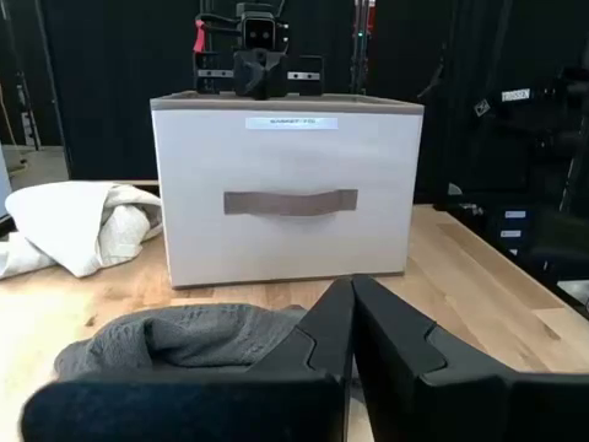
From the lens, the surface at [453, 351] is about 6 cm away.
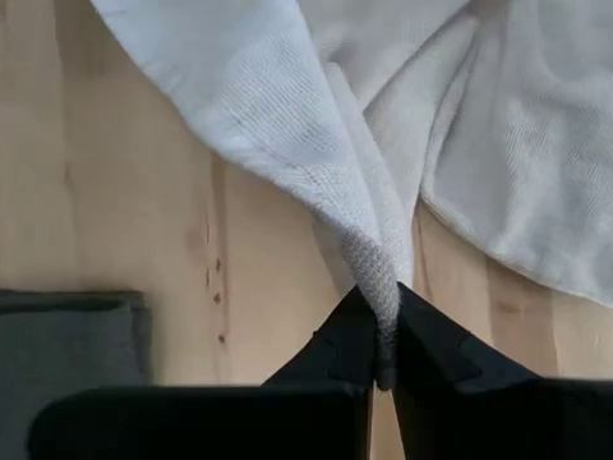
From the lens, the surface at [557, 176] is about 23 cm away.
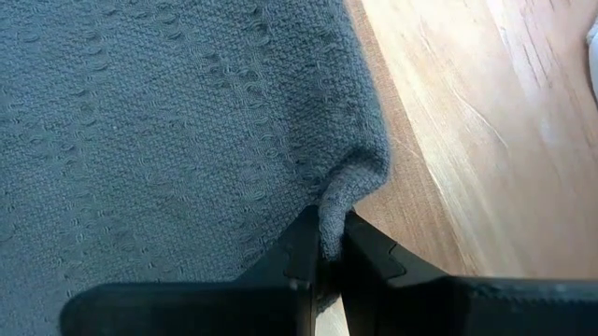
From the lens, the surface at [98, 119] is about 12 cm away.
